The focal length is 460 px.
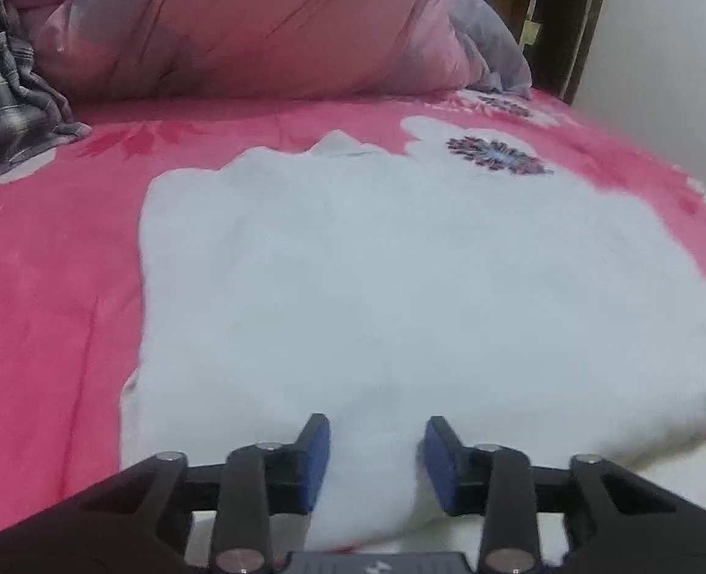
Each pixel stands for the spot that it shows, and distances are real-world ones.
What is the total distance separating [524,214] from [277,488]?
0.951ft

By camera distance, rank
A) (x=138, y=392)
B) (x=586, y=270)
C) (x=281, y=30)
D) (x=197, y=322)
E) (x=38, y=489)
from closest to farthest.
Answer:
1. (x=38, y=489)
2. (x=138, y=392)
3. (x=197, y=322)
4. (x=586, y=270)
5. (x=281, y=30)

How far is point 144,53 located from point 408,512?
1.789 feet

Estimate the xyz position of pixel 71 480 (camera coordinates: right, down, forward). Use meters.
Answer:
(-0.097, 0.064, 0.125)

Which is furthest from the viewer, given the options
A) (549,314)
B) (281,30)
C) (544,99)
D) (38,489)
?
(544,99)

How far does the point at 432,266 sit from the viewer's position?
9.70 inches

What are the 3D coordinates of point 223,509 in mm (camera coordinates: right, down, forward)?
(-24, 39, 73)

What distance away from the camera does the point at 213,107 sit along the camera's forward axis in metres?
0.509

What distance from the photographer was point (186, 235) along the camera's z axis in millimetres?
243

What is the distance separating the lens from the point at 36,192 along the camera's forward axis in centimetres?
29.6

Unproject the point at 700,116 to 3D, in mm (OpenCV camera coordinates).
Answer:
(1305, -683, 1286)

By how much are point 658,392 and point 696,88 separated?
181.6 cm

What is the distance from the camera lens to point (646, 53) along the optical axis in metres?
1.497

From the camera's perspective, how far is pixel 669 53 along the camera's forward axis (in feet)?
4.498

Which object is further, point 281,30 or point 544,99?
point 544,99

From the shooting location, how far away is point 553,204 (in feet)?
1.161

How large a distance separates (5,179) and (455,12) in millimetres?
839

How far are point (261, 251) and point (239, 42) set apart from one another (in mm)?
369

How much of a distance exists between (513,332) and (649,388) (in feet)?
0.245

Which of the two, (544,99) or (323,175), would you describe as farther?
(544,99)

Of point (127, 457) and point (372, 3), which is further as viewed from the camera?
point (372, 3)

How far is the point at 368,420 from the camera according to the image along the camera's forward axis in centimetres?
15.8

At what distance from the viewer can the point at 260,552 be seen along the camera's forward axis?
6.1cm
